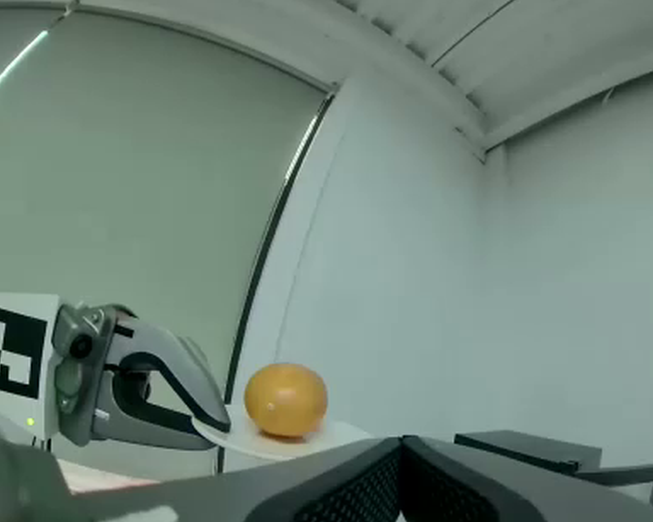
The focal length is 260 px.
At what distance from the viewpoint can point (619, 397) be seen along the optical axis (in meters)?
0.39

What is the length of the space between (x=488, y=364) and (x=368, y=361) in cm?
63.2

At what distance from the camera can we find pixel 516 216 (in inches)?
44.57

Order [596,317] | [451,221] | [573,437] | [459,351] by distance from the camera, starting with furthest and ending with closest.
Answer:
1. [451,221]
2. [459,351]
3. [596,317]
4. [573,437]

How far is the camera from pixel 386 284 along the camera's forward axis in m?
0.95

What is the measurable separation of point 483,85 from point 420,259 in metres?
1.25

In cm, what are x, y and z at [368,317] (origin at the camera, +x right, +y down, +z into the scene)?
(14.2, 19.5, 88.4)

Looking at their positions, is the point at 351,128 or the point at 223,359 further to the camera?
the point at 351,128

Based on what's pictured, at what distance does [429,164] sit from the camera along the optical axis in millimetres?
1228

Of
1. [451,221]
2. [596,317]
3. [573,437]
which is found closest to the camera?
[573,437]

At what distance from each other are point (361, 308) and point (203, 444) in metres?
0.76

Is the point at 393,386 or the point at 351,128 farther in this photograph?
the point at 351,128

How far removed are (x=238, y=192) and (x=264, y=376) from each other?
38.99 inches

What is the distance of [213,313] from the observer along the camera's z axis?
3.009 feet

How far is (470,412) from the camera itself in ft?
3.00

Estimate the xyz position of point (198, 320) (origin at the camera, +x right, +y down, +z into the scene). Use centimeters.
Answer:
(-45.6, 18.9, 89.4)

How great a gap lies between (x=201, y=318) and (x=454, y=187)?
4.273ft

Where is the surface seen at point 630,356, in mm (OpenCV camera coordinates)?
(966, 261, 417)

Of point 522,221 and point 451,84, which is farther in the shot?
point 451,84

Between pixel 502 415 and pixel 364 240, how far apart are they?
3.133 feet

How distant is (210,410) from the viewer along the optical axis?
0.17 m

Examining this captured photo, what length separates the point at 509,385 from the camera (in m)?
0.82

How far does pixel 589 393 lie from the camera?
0.50 meters
